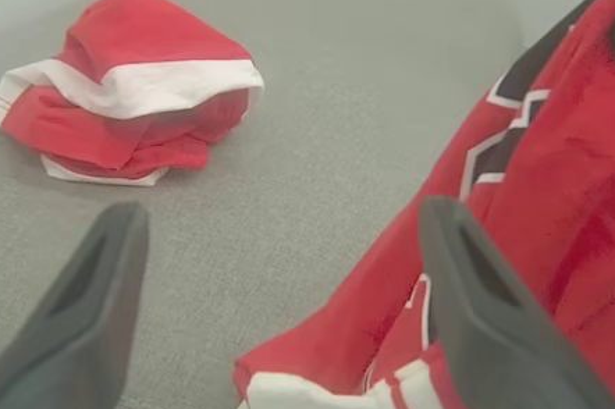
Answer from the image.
Do you know how wide the garment at (124, 106) is? Answer in cm.
roughly 12.2 cm
Which is further into the scene, the clothing at (594, 157) or the garment at (124, 106)?
the garment
Estimate the true distance between the clothing at (594, 157) and the garment at (124, 106). Answer in cm.
roughly 29.2 cm
